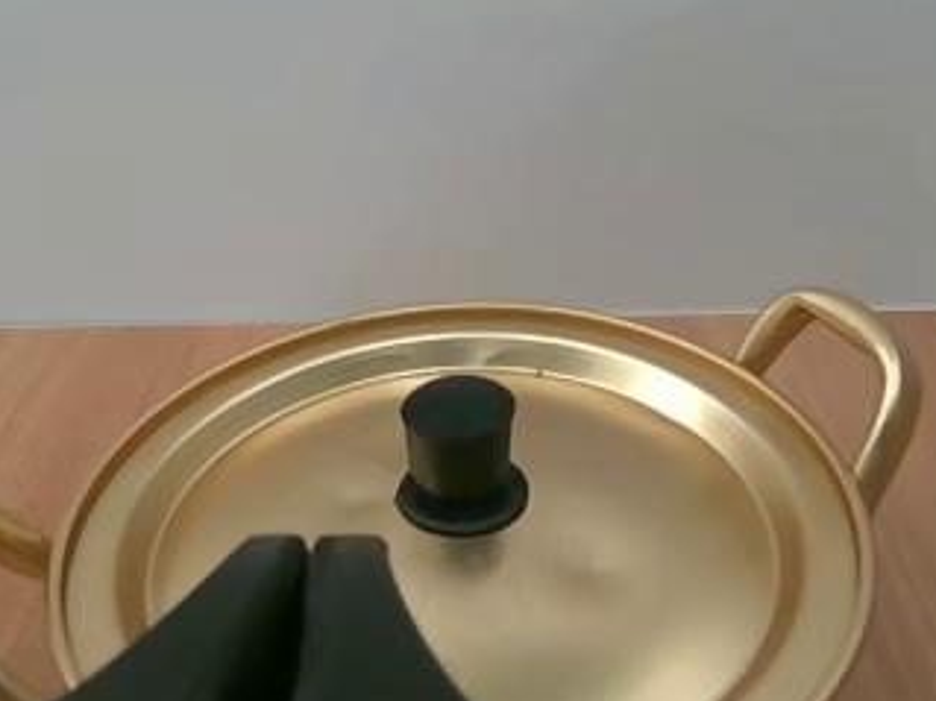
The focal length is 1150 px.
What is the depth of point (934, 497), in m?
0.34
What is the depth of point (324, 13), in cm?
39.2
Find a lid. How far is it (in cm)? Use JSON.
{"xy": [629, 544], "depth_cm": 22.0}
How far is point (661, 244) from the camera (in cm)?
43.3
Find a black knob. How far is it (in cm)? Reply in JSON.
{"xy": [465, 488], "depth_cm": 22.3}
